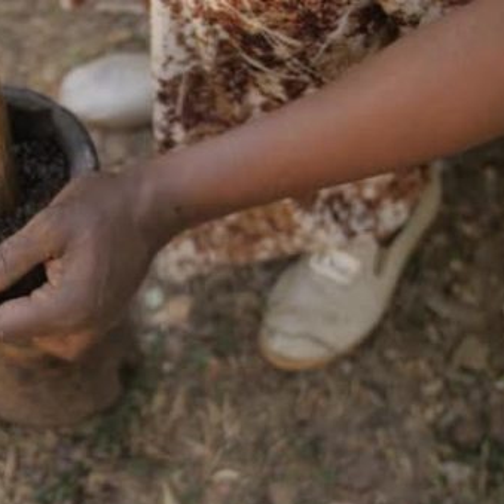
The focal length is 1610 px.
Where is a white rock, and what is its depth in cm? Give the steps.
Location: (110, 91)
Edge pixels: (60, 94), (153, 89)
Apparent span = sqrt((153 - 60)^2 + (94 - 89)^2) = 93 px
Real span ≈ 8.5 cm
Distance from the camera = focal length * real span / apparent span = 1610 * 8.5 / 93 = 147.2 cm
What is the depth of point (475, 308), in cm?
136.7
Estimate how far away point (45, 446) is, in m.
1.324
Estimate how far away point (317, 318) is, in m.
1.340
